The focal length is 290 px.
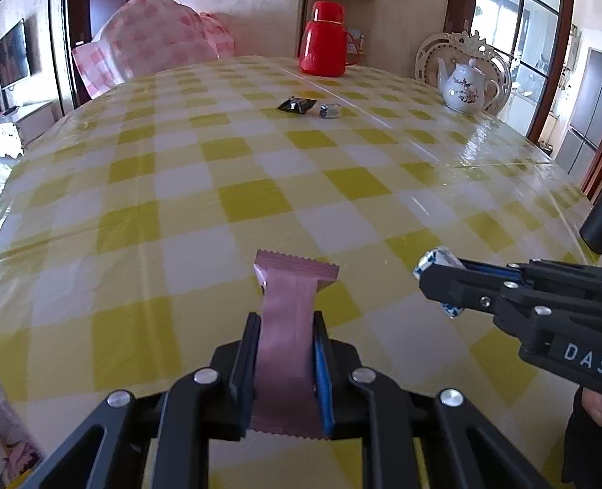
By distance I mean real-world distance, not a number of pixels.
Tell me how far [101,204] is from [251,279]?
0.177 m

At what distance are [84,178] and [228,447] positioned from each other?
32.0cm

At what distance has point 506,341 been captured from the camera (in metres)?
0.172

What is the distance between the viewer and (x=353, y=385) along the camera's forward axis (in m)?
0.075

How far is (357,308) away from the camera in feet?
0.605

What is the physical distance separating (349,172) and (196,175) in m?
0.167

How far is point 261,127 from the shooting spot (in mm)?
386

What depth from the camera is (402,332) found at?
0.174 meters

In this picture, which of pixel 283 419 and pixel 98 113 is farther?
pixel 98 113

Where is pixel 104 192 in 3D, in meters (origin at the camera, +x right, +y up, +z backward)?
(-0.202, 0.055, -0.245)

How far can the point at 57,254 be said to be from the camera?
7.10 inches

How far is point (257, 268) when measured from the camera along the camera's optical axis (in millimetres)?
125

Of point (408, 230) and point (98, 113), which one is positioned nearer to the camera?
point (408, 230)

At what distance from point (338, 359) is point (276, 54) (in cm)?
153.1

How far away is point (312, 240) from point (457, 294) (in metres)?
0.126

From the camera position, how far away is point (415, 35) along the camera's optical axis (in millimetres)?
1203

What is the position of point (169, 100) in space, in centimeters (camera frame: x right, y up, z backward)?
(-25.8, 29.1, -48.2)

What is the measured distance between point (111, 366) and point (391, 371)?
0.165 metres

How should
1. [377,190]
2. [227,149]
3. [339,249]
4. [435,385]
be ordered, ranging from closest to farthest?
[435,385]
[339,249]
[377,190]
[227,149]

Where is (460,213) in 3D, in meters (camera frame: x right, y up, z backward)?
(0.178, 0.035, -0.285)

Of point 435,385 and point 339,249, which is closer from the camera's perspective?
point 435,385

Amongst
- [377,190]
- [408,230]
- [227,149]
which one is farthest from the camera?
[227,149]

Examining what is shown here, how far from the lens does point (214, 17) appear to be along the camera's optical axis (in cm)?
111.5
